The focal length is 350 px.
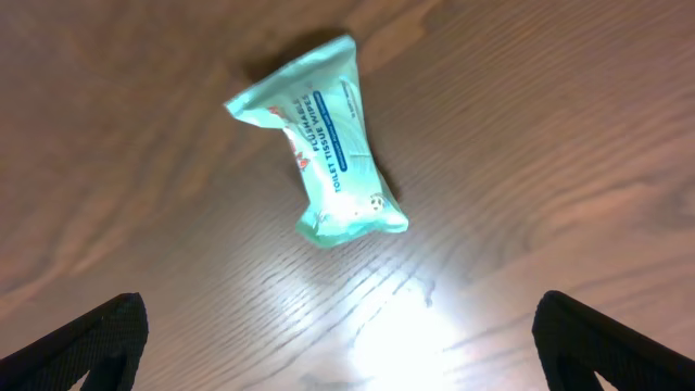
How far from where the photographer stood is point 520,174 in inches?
9.92

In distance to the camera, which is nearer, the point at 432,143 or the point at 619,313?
the point at 432,143

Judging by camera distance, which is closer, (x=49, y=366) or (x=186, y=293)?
(x=49, y=366)

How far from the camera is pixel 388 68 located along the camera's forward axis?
0.232 metres

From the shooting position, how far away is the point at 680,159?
24.8 centimetres

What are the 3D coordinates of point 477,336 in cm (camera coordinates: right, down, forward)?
(11.1, 11.8, 29.2)

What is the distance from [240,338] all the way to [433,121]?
9.11 inches

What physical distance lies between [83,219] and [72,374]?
0.243m

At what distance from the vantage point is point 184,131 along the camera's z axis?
244 millimetres

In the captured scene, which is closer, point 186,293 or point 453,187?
point 453,187

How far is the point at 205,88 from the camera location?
235 millimetres

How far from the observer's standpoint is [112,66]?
231 mm

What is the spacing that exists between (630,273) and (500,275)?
4.06 inches

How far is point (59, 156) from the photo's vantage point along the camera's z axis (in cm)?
24.9

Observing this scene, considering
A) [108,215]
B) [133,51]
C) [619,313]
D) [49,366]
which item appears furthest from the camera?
[619,313]

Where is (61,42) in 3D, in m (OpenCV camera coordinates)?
(-0.184, -0.098, 0.227)

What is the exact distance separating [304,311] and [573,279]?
0.707 ft

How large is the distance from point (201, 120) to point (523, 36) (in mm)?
221

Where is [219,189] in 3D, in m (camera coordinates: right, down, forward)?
(-0.090, -0.003, 0.256)

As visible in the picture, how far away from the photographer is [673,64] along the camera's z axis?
0.230 meters

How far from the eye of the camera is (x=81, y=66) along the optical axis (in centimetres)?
23.1

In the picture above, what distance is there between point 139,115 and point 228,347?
0.196m

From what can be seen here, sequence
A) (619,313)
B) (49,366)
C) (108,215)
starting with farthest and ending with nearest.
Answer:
(619,313) > (108,215) > (49,366)
